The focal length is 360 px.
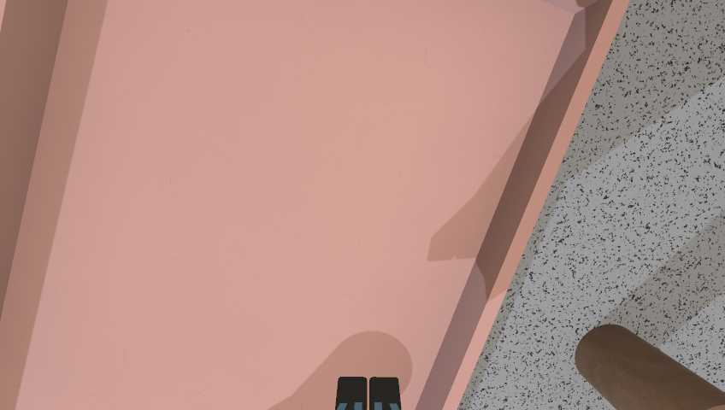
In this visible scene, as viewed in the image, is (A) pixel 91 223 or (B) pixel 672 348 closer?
(A) pixel 91 223

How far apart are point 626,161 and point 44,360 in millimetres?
238

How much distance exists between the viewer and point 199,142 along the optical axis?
0.426 ft

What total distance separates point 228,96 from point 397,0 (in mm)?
67

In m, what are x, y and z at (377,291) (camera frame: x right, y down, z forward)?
(0.006, 0.034, 0.141)

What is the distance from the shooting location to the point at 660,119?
13.8 cm

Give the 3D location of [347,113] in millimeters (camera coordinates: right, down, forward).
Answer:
(-5, -33, 130)

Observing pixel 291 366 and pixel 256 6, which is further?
pixel 291 366

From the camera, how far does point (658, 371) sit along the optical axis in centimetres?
12.0

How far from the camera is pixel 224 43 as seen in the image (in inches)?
4.91

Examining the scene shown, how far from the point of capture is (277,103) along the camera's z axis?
0.129 meters

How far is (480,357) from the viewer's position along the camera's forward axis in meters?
0.151

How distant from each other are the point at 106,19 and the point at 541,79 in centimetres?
15.2

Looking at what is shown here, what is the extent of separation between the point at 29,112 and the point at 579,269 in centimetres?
20.8

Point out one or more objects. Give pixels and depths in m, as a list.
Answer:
- tray (273,192): 0.134 m
- cylinder (640,373): 0.123 m

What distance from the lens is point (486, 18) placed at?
0.127 meters

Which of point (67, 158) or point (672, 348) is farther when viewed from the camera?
point (672, 348)

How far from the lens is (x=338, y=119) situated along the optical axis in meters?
0.130
